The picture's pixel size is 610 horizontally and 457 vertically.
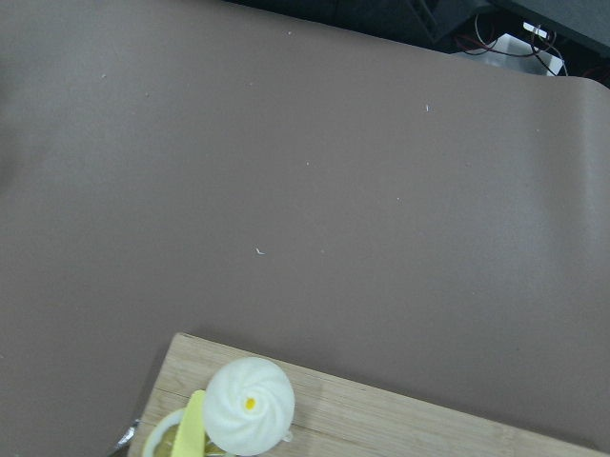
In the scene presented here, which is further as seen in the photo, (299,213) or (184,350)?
(299,213)

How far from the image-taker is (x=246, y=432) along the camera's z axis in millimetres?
267

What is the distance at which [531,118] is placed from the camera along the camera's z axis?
1.433ft

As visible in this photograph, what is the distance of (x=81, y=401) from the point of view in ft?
1.028

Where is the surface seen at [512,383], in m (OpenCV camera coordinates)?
(0.158, 0.117, 0.339)

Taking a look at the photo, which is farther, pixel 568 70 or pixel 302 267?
pixel 568 70

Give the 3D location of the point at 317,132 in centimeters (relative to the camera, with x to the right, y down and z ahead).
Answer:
(1.2, -9.2, 41.4)

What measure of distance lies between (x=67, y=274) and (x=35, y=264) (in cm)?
2.7

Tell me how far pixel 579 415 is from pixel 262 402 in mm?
244

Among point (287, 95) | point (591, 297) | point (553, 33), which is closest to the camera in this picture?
point (591, 297)

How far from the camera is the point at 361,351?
0.340 meters

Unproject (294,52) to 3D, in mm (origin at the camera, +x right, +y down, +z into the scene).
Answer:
(-12, -181, 448)

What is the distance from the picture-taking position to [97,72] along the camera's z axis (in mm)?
423

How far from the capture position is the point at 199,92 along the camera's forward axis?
42.2 cm

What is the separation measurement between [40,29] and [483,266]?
479 mm

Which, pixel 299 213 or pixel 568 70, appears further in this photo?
pixel 568 70

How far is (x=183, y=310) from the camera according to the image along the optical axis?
34.3 centimetres

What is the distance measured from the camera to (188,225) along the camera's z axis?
37.0 cm

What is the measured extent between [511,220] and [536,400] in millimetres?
150

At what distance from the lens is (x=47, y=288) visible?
1.122 ft

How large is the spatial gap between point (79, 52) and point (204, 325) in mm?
299

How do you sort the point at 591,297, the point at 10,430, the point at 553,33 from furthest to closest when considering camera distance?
the point at 553,33, the point at 591,297, the point at 10,430

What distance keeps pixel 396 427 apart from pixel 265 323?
0.120 metres
